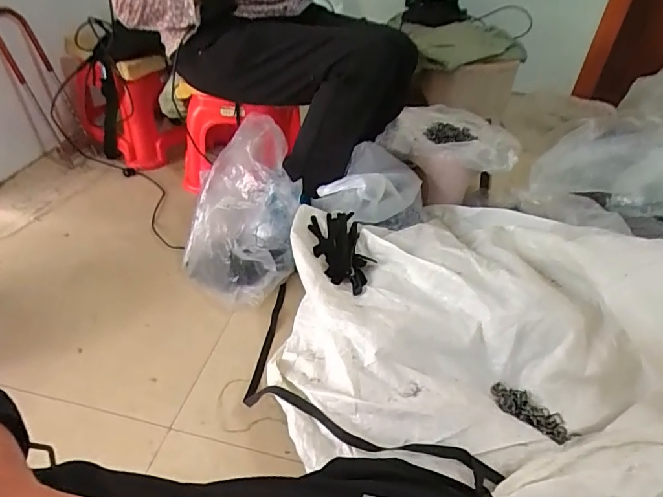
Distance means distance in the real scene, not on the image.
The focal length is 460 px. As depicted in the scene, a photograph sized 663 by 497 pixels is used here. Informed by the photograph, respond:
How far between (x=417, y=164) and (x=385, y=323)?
1.934 feet

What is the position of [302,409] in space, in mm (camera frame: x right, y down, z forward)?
(-39, 217, 619)

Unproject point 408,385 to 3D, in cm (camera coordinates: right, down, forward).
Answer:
(10.7, 18.9, 63.3)

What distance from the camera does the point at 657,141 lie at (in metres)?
1.187

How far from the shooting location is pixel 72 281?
0.999m

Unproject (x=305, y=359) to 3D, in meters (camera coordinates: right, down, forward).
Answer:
(-0.040, 0.173, 0.716)

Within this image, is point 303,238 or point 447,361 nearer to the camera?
point 447,361

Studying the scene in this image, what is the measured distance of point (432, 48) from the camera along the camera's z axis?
1.476m

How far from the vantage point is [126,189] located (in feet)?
4.120

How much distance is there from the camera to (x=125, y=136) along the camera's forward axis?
1.277m

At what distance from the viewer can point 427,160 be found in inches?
44.77

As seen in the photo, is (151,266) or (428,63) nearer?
(151,266)

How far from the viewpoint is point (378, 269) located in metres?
0.795

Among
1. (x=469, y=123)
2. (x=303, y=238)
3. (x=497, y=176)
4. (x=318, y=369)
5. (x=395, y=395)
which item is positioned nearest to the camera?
(x=395, y=395)

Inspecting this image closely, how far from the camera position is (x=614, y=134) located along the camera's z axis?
121.0 cm

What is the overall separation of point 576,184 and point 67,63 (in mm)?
1362

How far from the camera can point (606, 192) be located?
1096 mm

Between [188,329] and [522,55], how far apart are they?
133.7 cm

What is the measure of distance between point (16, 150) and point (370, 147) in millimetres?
936

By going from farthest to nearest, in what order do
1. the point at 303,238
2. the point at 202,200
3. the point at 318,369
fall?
the point at 202,200 → the point at 303,238 → the point at 318,369

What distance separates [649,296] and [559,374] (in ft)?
0.528

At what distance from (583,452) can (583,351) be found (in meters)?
0.184

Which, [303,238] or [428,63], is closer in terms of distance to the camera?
[303,238]
